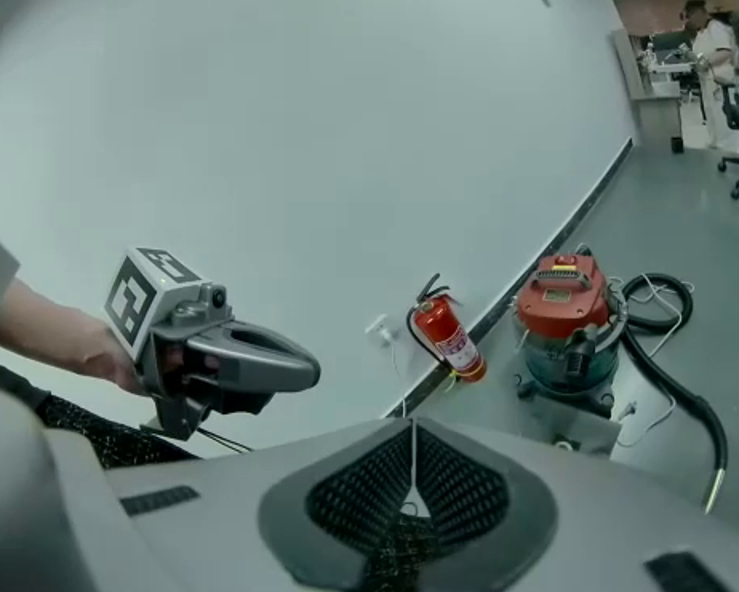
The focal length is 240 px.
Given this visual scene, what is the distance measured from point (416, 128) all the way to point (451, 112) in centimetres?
15.9

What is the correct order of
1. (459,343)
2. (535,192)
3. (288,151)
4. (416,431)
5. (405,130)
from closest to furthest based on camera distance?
(416,431), (288,151), (405,130), (459,343), (535,192)

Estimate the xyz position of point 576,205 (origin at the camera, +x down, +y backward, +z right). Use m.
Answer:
(-0.528, -1.000, 1.141)

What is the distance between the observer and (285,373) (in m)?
0.178

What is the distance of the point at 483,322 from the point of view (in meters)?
0.969

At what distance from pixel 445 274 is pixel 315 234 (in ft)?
1.527

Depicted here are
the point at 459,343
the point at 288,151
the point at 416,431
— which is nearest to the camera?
the point at 416,431

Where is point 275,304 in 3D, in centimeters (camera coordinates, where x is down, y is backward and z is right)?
(2.4, -68.4, -26.9)

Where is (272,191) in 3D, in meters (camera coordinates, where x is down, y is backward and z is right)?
(-0.270, -0.595, -0.257)

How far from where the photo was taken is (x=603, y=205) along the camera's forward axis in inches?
39.67

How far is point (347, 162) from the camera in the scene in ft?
2.061

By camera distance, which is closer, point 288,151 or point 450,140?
point 288,151

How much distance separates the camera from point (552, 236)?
3.234 ft

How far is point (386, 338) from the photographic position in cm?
80.3

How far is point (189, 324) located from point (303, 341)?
22.90 inches

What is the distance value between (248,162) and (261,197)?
97 millimetres

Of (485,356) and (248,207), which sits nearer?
(248,207)

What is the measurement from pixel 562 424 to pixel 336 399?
757 mm

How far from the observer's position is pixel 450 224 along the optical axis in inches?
30.73

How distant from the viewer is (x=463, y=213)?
30.89 inches

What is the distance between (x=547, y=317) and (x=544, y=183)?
2.776 ft

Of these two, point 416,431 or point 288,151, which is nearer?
point 416,431

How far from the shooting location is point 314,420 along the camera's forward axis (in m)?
0.836
